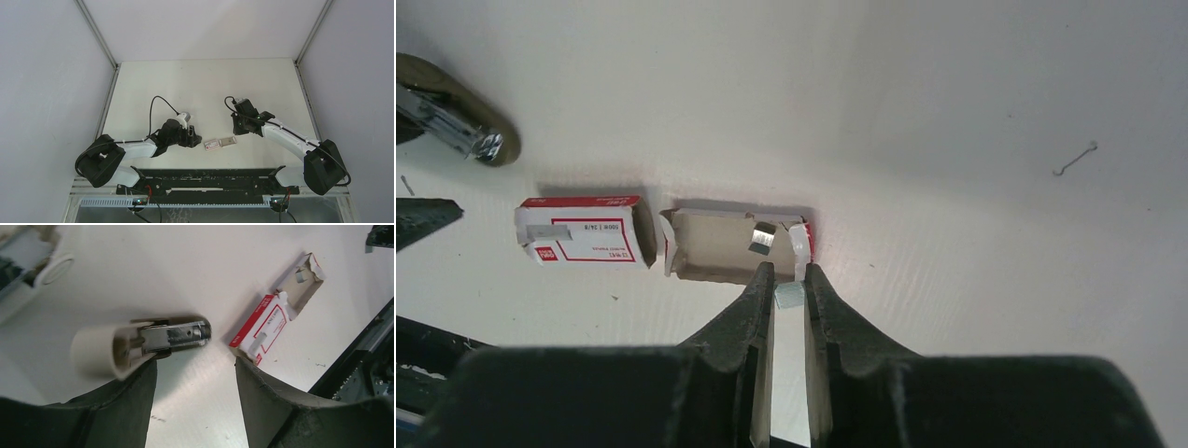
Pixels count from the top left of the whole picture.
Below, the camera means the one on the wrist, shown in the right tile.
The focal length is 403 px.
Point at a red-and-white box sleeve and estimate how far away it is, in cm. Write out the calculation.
Location: (583, 241)
Edges: (517, 234), (653, 230)
Span in the image = √((653 - 517)² + (234 - 230)²) = 136 px
Real span ≈ 7.1 cm
Depth = focal length · real span / span in the image = 403 · 7.1 / 136 = 21.0 cm
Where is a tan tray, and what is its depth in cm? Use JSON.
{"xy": [709, 252], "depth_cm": 21.8}
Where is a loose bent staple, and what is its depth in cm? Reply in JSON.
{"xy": [1075, 160], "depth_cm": 17.9}
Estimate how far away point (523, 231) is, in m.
0.21
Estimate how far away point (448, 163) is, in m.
0.23
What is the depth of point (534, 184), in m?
0.22
